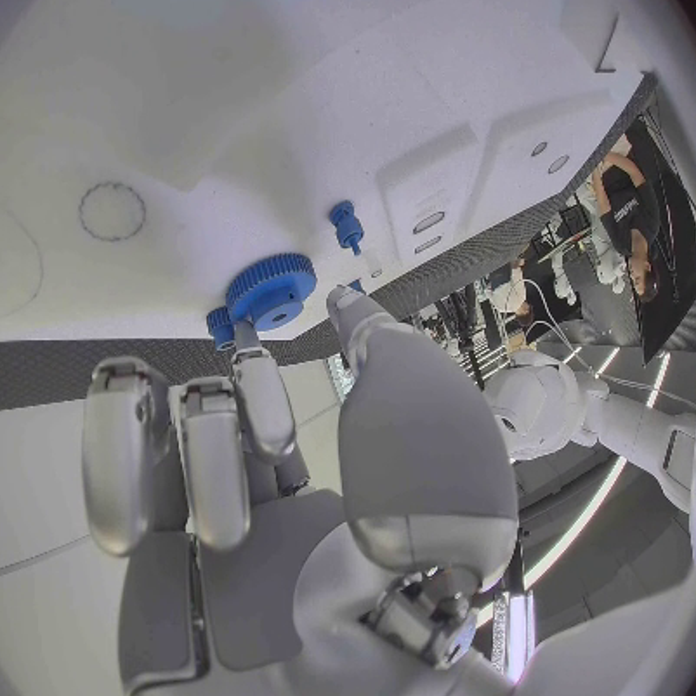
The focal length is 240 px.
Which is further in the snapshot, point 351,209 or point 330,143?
point 351,209

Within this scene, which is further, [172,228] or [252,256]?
[252,256]

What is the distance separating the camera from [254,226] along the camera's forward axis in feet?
0.309

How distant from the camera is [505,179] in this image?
0.134 metres

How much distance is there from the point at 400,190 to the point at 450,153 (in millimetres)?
30

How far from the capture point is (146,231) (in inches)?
2.42

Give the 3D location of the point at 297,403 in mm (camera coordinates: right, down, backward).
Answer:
(-270, 242, -1239)

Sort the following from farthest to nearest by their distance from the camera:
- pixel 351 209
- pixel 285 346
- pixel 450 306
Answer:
pixel 450 306 > pixel 285 346 > pixel 351 209

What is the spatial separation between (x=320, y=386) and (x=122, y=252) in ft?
4.218

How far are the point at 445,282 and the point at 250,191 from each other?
1.318 ft

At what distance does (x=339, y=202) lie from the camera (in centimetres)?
10.6

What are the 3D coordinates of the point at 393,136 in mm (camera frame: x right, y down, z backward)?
(20, -67, -80)

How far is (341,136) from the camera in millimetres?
72

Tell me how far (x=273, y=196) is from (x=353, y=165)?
0.035 meters

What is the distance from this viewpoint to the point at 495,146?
3.92 inches

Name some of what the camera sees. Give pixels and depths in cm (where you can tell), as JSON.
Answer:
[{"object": "board", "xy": [117, 98]}, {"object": "gear", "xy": [269, 288], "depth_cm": 12.8}]

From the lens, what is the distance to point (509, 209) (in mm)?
189

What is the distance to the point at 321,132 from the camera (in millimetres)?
67
